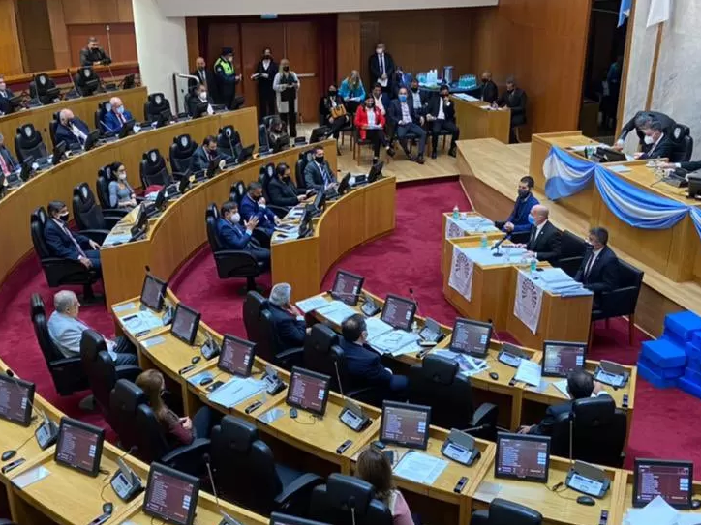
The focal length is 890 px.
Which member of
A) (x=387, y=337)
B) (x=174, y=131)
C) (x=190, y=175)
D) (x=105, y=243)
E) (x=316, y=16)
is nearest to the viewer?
(x=387, y=337)

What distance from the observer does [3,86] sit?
1482 centimetres

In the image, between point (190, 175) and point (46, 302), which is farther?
point (190, 175)

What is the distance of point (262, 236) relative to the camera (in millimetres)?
10992

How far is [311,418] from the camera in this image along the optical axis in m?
6.23

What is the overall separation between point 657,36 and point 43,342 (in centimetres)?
1101

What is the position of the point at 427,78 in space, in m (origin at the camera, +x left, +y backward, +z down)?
(-1.58, -18.55, -3.78)

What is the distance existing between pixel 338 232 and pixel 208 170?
6.89 feet

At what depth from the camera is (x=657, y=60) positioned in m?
14.4

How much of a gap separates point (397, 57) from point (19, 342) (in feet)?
43.5

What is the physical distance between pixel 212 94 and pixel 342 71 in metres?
3.29

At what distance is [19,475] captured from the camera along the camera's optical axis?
5.41 m

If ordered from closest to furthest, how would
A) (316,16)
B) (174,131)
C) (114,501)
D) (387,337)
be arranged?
(114,501)
(387,337)
(174,131)
(316,16)

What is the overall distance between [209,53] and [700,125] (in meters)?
10.4

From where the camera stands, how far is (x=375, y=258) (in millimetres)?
12205

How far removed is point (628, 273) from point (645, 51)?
264 inches

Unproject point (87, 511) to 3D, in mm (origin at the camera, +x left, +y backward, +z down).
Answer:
(1524, -5066, 1448)

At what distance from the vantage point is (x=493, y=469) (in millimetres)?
5622

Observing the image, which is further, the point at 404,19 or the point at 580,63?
the point at 404,19

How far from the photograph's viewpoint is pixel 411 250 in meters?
12.5

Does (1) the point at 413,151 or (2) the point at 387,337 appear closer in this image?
(2) the point at 387,337

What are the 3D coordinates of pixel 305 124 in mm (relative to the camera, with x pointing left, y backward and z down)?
(1034, -20478, -3159)

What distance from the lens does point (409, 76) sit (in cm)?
1722
